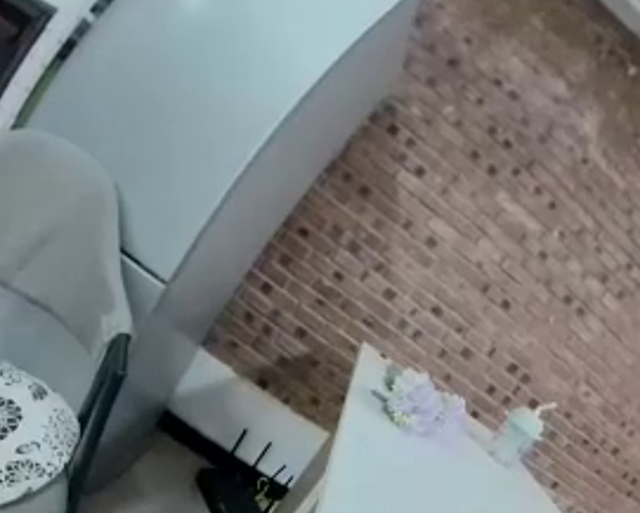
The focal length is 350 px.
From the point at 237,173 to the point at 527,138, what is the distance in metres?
1.099

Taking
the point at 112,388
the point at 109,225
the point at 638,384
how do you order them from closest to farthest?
1. the point at 112,388
2. the point at 109,225
3. the point at 638,384

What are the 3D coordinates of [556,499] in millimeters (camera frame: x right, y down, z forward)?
(1030, 1073, 1111)

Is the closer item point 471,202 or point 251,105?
point 251,105

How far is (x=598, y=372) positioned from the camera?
112.9cm

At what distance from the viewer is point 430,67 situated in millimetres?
1274

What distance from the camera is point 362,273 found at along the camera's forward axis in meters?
1.261

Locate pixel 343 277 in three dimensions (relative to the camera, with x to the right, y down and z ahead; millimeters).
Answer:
(80, 72, 1267)

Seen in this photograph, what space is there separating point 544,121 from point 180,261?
133.0 centimetres

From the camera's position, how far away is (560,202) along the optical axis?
1.190m

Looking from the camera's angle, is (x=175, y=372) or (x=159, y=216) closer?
(x=159, y=216)

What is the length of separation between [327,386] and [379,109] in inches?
39.98

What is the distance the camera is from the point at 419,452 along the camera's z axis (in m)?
0.468

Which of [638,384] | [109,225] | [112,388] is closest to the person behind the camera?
[112,388]

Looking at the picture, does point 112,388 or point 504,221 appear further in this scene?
point 504,221

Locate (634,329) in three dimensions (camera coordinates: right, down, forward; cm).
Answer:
(131.3, 24.6, 111.6)

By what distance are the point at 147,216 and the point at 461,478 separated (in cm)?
72.8

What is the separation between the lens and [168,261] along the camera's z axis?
69.2 centimetres

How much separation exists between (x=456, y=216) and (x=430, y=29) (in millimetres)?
740

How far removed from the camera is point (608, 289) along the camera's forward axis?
114.5 cm

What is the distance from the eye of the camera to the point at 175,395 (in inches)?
50.36

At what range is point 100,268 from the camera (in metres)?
0.625

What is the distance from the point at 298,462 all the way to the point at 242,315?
59.0 centimetres
